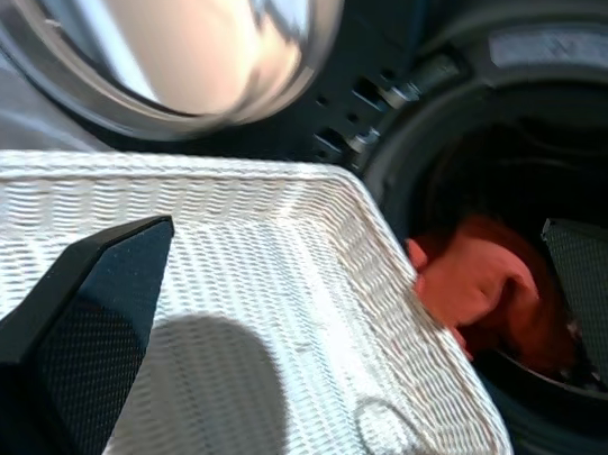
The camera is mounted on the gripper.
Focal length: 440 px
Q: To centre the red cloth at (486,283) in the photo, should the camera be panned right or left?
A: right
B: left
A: A
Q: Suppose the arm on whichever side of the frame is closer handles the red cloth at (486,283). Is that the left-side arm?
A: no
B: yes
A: A
